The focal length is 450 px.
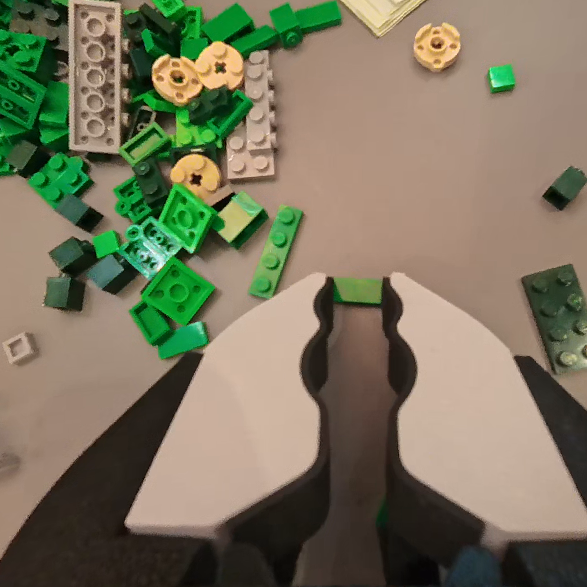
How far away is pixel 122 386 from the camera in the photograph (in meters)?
0.154

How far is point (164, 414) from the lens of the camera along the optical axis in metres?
0.084

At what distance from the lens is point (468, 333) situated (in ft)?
0.318

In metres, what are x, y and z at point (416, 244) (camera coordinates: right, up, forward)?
(0.041, 0.016, 0.146)

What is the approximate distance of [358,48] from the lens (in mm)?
166

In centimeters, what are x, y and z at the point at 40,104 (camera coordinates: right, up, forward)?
(-8.2, 6.2, 16.7)

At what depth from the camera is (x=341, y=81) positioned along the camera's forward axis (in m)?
0.164

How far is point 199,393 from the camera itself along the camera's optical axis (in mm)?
88

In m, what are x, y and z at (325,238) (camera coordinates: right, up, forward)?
(0.012, 0.018, 0.152)

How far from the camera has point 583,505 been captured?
0.196 ft

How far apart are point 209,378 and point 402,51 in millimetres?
137

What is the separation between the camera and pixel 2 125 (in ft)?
0.561

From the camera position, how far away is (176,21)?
17.6 centimetres
